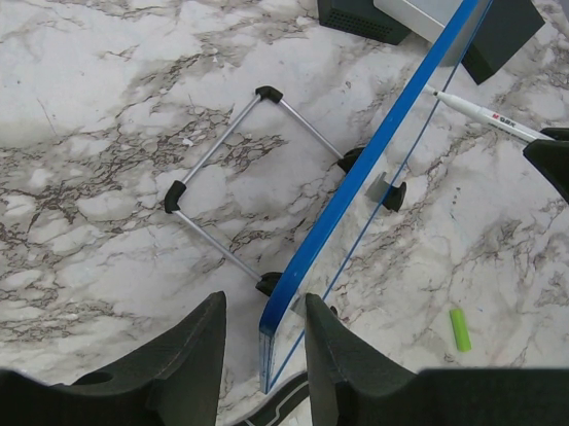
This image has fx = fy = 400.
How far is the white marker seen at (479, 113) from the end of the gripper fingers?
20.3 cm
